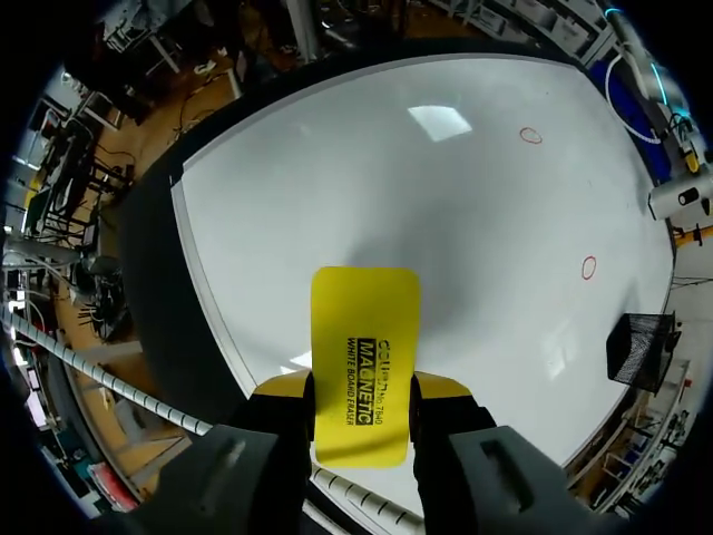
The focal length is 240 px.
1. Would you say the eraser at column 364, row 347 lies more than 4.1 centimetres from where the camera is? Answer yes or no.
yes
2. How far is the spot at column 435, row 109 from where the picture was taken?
around 18.6 centimetres
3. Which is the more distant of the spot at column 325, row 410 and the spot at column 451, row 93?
the spot at column 451, row 93
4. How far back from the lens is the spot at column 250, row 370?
around 16.8 centimetres
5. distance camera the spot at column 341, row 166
around 18.1 centimetres
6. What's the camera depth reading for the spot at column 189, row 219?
around 18.1 centimetres
